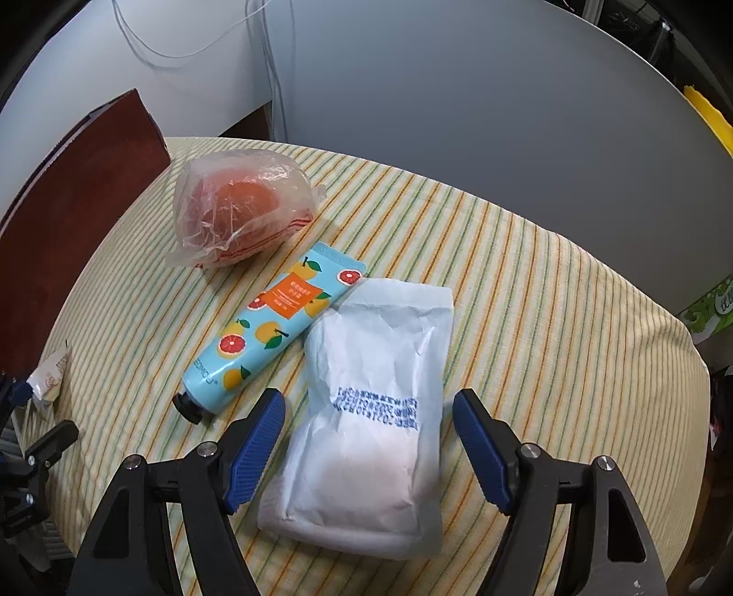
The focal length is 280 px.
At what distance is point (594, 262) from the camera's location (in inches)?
5.21

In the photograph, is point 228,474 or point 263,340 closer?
point 228,474

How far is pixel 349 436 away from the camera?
0.305 feet

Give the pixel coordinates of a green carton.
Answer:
(709,307)

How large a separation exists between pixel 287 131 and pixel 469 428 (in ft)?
2.305

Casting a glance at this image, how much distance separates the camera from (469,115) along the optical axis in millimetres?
354

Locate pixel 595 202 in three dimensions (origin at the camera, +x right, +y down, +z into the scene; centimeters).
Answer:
(40.1, -20.3, 34.6)

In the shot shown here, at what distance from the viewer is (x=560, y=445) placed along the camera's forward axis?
97mm

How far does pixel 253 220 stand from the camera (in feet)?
0.315

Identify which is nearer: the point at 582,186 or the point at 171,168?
the point at 171,168

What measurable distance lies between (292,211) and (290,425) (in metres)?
0.087

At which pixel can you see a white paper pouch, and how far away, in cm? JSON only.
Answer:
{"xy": [371, 412], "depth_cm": 9.8}

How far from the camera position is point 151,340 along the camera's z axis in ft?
0.384

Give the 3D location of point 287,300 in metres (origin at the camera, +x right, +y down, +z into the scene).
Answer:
(-0.033, -0.007, 0.115)

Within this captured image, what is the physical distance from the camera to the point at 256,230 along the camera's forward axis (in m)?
0.100

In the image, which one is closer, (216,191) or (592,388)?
(216,191)

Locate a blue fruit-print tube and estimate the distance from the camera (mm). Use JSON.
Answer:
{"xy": [275, 321], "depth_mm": 111}

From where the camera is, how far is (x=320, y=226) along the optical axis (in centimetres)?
14.1

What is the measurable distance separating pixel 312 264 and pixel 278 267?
0.065ft

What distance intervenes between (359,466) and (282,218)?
9.7 centimetres
